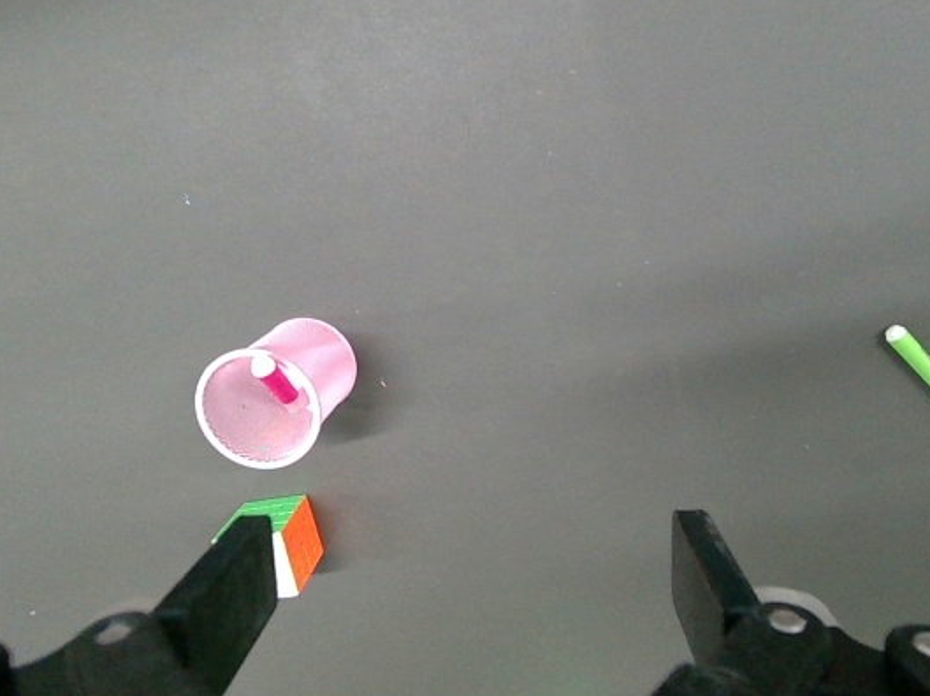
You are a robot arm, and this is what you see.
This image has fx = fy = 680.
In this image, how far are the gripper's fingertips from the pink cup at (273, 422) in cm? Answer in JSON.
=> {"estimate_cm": 41.1}
